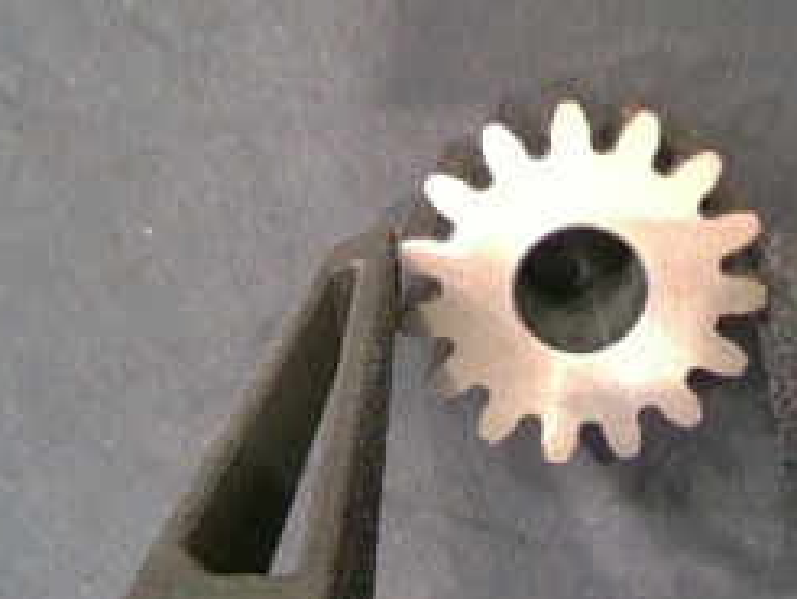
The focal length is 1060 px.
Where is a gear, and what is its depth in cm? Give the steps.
Location: (578, 309)
Edge pixels: (566, 101), (597, 427)
Apparent size = √((597 - 566)² + (427 - 101)²) = 327 px
Real size ≈ 3.9 cm
Depth = focal length × real size / apparent size = 1060 × 3.9 / 327 = 12.6 cm
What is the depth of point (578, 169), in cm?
12.2
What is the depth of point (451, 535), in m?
0.159
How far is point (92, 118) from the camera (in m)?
0.143
